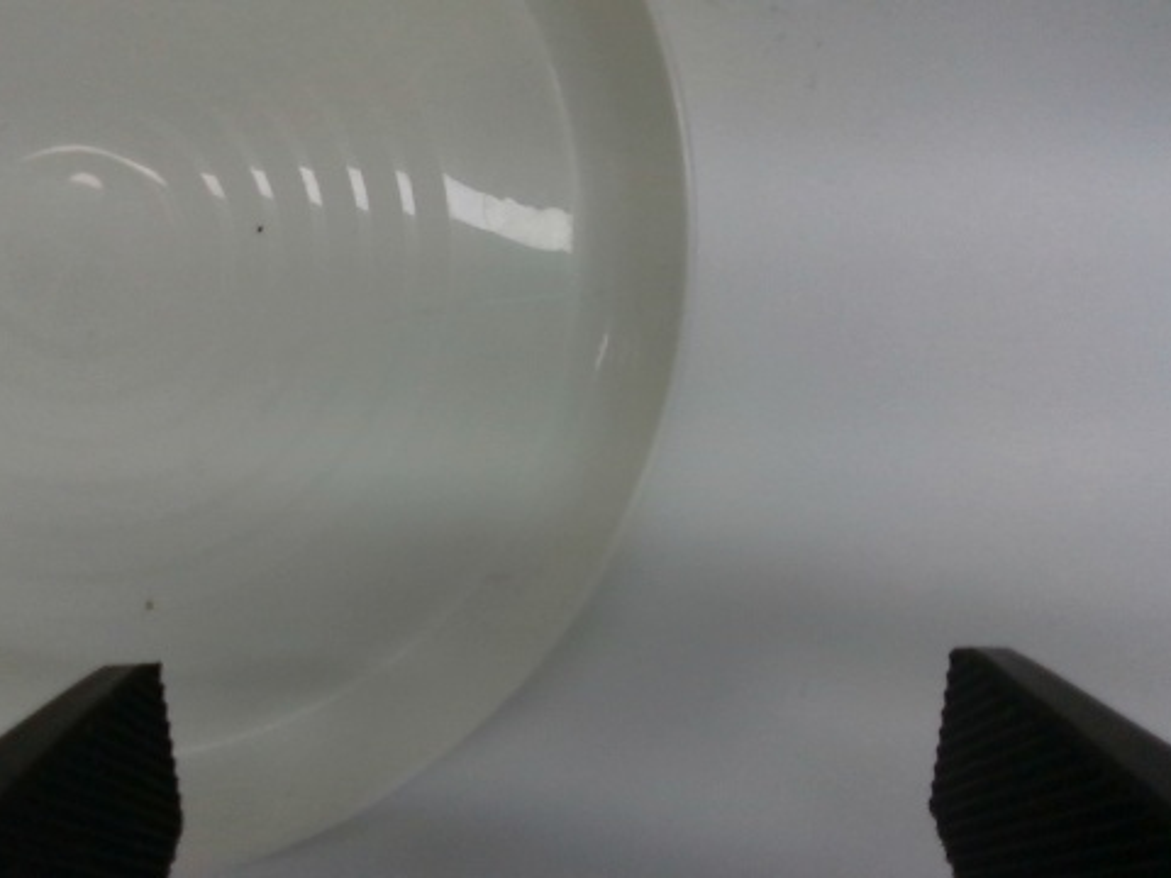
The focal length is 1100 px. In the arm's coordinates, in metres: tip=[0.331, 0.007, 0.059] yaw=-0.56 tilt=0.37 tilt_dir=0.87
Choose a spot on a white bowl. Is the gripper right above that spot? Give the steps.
White bowl: pixel (213, 267)
Spot straight below the gripper: (541, 652)
Offset right in the picture ~ -0.052 m
Offset up in the picture ~ 0.061 m
Picture right, in the arm's axes = (cos(yaw), sin(yaw)) = (cos(-0.56), sin(-0.56)) = (0.847, -0.531)
Picture up, in the arm's axes = (-sin(yaw), cos(yaw)) = (0.531, 0.847)
Move = offset right * picture right + offset up * picture up = -0.052 * (0.847, -0.531) + 0.061 * (0.531, 0.847) = (-0.012, 0.079) m
New position = tip + move = (0.331, 0.007) + (-0.012, 0.079) = (0.319, 0.086) m
Distance to move = sqrt((-0.012)**2 + 0.079**2) = 0.080 m
Lined up (within 0.02 m)? 0.080 >= 0.02, so no
